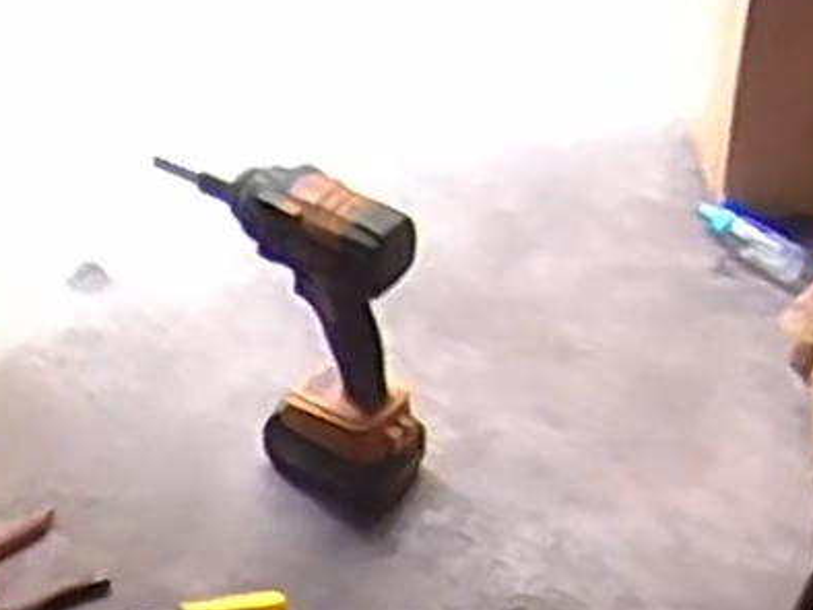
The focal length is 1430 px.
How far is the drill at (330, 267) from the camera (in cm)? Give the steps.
Opposite edges: (258, 166), (393, 513)
Real size ~ 27.2 cm
Size in pixels = sqrt((393 - 258)**2 + (513 - 166)**2) = 372 px
Depth = focal length * real size / size in pixels = 1430 * 27.2 / 372 = 104.6 cm
